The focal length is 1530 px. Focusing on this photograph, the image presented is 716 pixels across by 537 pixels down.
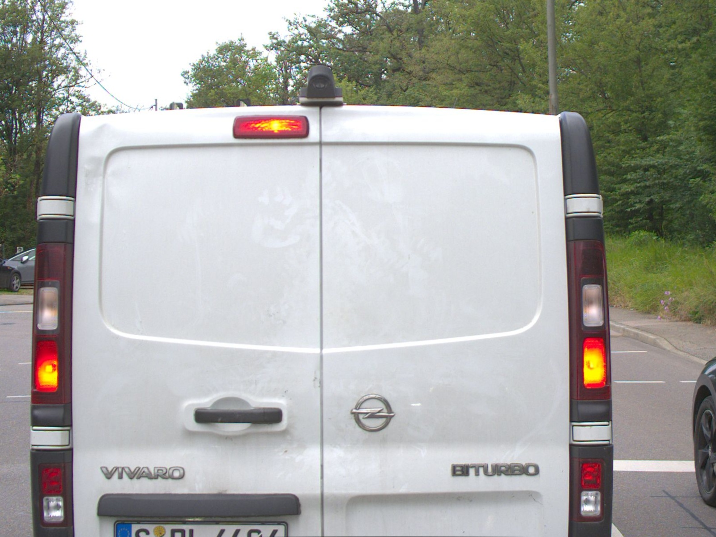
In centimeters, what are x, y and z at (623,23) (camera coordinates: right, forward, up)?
(735, 4235, 674)

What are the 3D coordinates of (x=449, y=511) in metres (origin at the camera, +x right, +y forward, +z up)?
(0.27, 4.60, -0.72)

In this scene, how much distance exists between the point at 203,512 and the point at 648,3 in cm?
4012

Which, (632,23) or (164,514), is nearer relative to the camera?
(164,514)

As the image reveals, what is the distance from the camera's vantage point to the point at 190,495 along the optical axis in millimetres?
4618

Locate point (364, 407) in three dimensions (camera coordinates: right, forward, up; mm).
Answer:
(21, 4626, -416)

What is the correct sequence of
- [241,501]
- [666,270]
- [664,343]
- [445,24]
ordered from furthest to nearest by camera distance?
1. [445,24]
2. [666,270]
3. [664,343]
4. [241,501]

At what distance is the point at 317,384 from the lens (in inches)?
182

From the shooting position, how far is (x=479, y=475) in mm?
4651

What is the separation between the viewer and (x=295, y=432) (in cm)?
457

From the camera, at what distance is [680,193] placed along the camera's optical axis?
130 feet

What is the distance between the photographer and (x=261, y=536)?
4.58 meters

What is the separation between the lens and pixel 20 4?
67473mm

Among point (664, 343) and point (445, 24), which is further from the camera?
point (445, 24)

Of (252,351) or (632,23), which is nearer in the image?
(252,351)

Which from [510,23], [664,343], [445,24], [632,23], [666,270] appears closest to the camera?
[664,343]

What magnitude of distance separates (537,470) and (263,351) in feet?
2.99

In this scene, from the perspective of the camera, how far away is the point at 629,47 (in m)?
42.2

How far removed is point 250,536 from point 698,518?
4.50 meters

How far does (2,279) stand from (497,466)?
141 feet

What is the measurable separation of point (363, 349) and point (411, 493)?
46 cm

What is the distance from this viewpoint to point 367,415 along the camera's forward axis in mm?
4586

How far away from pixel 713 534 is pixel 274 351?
420 centimetres
